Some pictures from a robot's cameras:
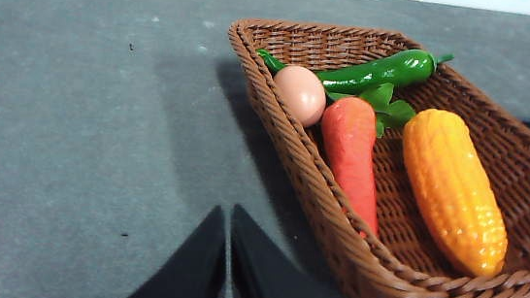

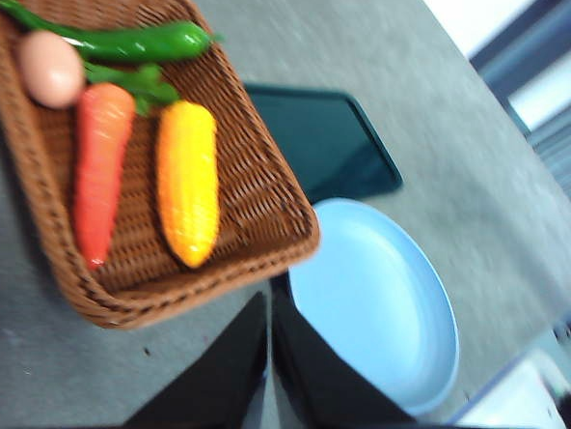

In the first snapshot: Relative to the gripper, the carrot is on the right.
